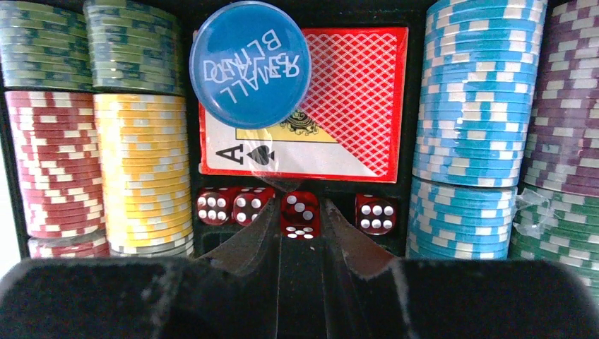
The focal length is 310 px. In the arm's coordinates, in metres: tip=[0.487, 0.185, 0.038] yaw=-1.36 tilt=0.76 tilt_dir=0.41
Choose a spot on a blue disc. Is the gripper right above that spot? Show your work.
Blue disc: pixel (250, 63)
Going straight down, the gripper lands at: (300, 205)
Error right in the image ≈ -0.016 m
Error up in the image ≈ 0.064 m
Image right, in the arm's axes = (cos(yaw), sin(yaw)) = (cos(-1.36), sin(-1.36)) = (0.209, -0.978)
Image up, in the arm's axes = (-sin(yaw), cos(yaw)) = (0.978, 0.209)
Move = error right * image right + error up * image up = -0.016 * (0.209, -0.978) + 0.064 * (0.978, 0.209) = (0.059, 0.029) m
New position = tip + move = (0.487, 0.185) + (0.059, 0.029) = (0.546, 0.214) m
Length of the move = sqrt(0.059^2 + 0.029^2) = 0.066 m
Lined up (within 0.02 m)? 0.066 >= 0.02, so no
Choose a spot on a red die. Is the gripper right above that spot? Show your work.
Red die: pixel (375, 208)
Going straight down, the gripper lands at: (300, 205)
Error right in the image ≈ 0.036 m
Error up in the image ≈ 0.001 m
Image right, in the arm's axes = (cos(yaw), sin(yaw)) = (cos(-1.36), sin(-1.36)) = (0.209, -0.978)
Image up, in the arm's axes = (-sin(yaw), cos(yaw)) = (0.978, 0.209)
Move = error right * image right + error up * image up = 0.036 * (0.209, -0.978) + 0.001 * (0.978, 0.209) = (0.009, -0.035) m
New position = tip + move = (0.487, 0.185) + (0.009, -0.035) = (0.496, 0.150) m
Length of the move = sqrt(0.009^2 + (-0.035)^2) = 0.036 m
Lined up (within 0.02 m)? 0.036 >= 0.02, so no
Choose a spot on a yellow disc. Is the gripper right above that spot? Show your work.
Yellow disc: pixel (100, 98)
Going straight down, the gripper lands at: (300, 205)
Error right in the image ≈ -0.078 m
Error up in the image ≈ 0.050 m
Image right, in the arm's axes = (cos(yaw), sin(yaw)) = (cos(-1.36), sin(-1.36)) = (0.209, -0.978)
Image up, in the arm's axes = (-sin(yaw), cos(yaw)) = (0.978, 0.209)
Move = error right * image right + error up * image up = -0.078 * (0.209, -0.978) + 0.050 * (0.978, 0.209) = (0.033, 0.087) m
New position = tip + move = (0.487, 0.185) + (0.033, 0.087) = (0.520, 0.272) m
Length of the move = sqrt(0.033^2 + 0.087^2) = 0.093 m
Lined up (within 0.02 m)? 0.093 >= 0.02, so no
